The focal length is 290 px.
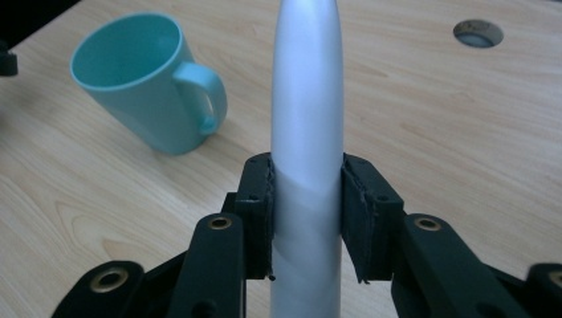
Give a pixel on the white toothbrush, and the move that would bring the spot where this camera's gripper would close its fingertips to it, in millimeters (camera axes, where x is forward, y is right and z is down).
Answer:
(305,133), offset (-23, -1, -14)

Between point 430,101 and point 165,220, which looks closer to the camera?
point 165,220

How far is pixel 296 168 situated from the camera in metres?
0.09

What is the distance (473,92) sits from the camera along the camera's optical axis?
11.02 inches

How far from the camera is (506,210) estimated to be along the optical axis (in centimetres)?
22.0

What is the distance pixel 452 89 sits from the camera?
285 mm

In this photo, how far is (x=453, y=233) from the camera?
66mm

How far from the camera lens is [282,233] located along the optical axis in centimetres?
9.3

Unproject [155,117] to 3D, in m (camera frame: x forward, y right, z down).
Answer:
(0.227, -0.099, -0.033)

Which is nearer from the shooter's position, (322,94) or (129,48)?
(322,94)

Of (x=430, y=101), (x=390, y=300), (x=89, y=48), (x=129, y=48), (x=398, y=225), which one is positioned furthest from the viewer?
(x=430, y=101)

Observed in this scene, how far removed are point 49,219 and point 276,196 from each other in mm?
275

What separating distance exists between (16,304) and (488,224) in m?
0.37

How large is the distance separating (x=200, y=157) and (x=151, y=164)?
5.0 centimetres

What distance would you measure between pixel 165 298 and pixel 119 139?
0.28 metres

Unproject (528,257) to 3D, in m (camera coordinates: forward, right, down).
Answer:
(0.202, 0.175, 0.070)

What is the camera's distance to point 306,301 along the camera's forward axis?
93 millimetres

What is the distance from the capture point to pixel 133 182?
0.27 m
